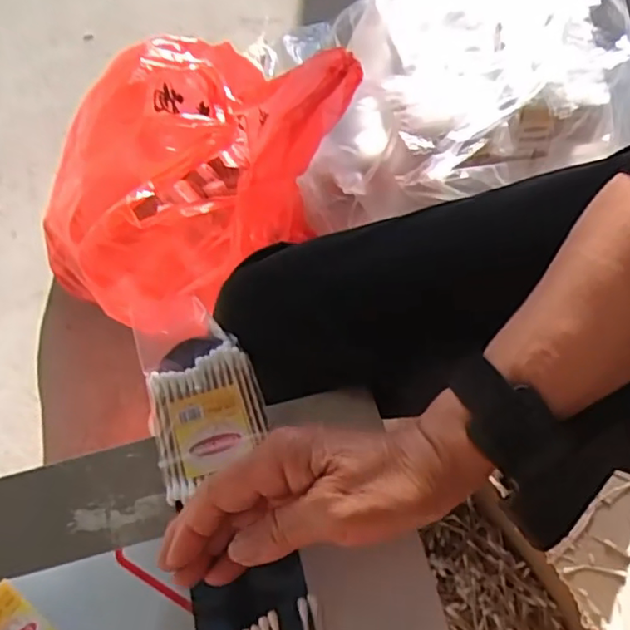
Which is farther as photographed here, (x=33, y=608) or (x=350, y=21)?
(x=350, y=21)

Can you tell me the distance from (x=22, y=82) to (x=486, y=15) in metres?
0.836

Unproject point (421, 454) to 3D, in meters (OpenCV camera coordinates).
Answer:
(0.049, 0.064, 0.281)

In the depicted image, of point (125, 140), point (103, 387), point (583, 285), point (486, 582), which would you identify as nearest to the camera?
point (583, 285)

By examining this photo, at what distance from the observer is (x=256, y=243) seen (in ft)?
2.338

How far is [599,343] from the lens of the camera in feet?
0.884

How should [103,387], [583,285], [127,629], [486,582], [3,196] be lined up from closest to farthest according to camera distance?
[583,285] < [127,629] < [486,582] < [103,387] < [3,196]

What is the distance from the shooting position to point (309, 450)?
0.277m

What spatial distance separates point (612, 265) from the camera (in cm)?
26.3

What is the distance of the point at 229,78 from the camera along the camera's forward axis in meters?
0.807

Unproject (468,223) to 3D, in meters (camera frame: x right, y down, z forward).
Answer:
(0.089, -0.053, 0.354)

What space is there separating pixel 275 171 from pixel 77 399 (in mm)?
455

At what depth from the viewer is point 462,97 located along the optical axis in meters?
0.736

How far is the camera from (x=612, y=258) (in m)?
0.263

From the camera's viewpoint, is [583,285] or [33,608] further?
[33,608]

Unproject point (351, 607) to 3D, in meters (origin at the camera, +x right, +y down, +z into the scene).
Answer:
(0.019, 0.152, 0.317)

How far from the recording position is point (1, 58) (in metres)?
1.139

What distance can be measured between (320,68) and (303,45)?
232 mm

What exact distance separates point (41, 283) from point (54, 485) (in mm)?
680

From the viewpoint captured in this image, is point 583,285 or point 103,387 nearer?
point 583,285

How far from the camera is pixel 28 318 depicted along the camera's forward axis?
922 millimetres
